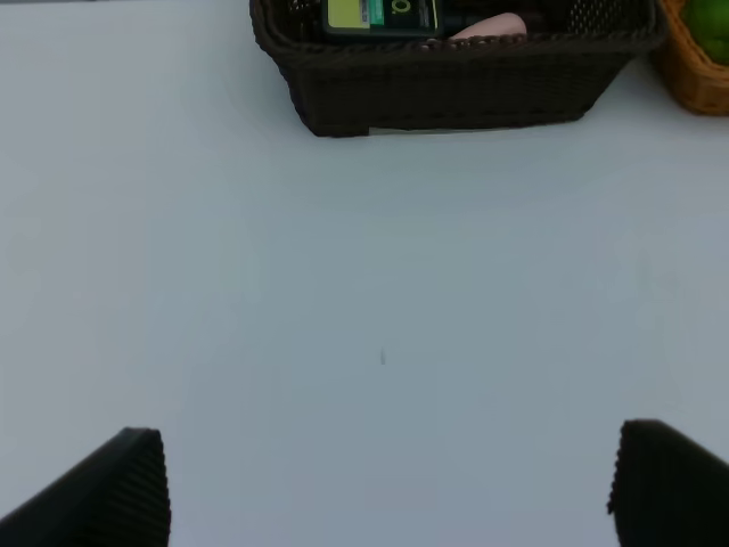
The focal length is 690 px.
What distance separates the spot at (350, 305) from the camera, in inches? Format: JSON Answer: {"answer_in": 18.6}
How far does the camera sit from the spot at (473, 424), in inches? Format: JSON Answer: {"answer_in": 16.9}
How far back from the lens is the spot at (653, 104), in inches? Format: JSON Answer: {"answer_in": 23.8}
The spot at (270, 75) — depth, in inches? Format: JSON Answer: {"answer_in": 23.7}
